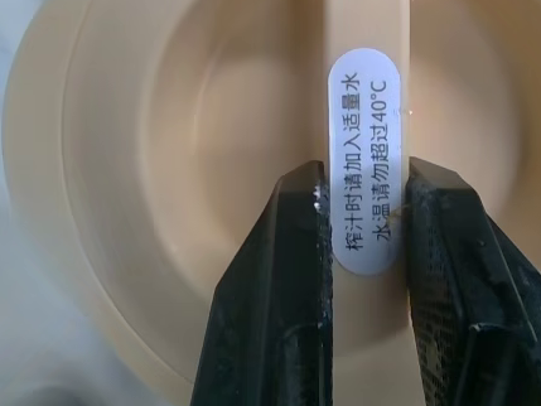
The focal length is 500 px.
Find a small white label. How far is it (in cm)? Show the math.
Pixel: (363, 78)
Edges: (363, 48), (368, 274)
Size in the image = √((368 - 363)² + (274 - 48)²) = 226 px
Physical size ≈ 4.2 cm
Distance from the camera = focal length × physical size / size in the image = 500 × 4.2 / 226 = 9.3 cm
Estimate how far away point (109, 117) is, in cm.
9.8
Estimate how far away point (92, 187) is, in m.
0.102
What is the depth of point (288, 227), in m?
0.072
